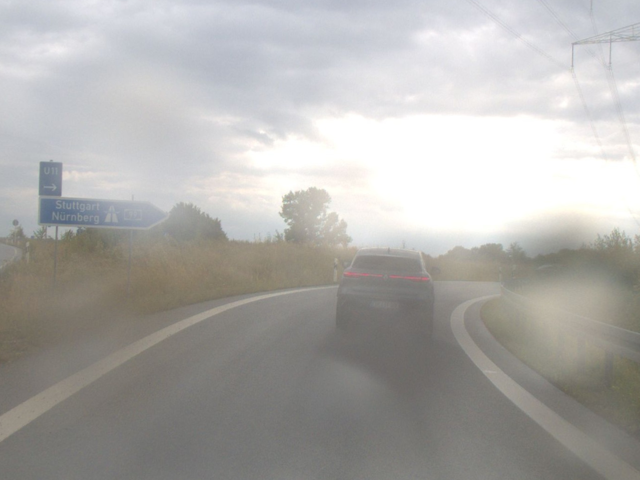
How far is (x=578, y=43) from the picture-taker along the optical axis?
871 cm

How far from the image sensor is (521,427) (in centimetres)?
721

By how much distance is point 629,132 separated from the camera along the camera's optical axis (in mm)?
9166

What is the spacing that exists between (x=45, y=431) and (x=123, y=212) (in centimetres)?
1671

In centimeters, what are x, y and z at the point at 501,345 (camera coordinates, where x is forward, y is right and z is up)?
(1394, 313, -174)

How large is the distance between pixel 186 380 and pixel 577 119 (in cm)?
500

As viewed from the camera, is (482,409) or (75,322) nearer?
(482,409)

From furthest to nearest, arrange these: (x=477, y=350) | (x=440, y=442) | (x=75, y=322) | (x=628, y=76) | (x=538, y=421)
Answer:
1. (x=75, y=322)
2. (x=477, y=350)
3. (x=628, y=76)
4. (x=538, y=421)
5. (x=440, y=442)

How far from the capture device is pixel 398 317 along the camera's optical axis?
1352 cm

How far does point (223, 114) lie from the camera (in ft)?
75.3

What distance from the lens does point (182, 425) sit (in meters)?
6.59

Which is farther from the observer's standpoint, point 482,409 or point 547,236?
point 547,236

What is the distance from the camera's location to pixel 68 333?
11.7 m

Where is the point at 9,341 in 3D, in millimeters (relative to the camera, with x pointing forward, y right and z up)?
(11176, -4320, -1345)

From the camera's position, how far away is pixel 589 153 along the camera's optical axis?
8.78 metres

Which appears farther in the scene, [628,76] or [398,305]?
[398,305]

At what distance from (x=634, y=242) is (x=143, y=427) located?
16.5 feet

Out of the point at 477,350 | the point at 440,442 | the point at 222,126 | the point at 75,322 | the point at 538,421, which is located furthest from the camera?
the point at 222,126

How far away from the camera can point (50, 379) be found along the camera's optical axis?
323 inches

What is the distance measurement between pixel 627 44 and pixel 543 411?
12.5 ft

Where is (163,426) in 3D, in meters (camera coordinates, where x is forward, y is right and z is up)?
(6.54, -1.28, -1.44)

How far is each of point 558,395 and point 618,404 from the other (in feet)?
2.11

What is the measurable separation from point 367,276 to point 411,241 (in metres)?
0.93
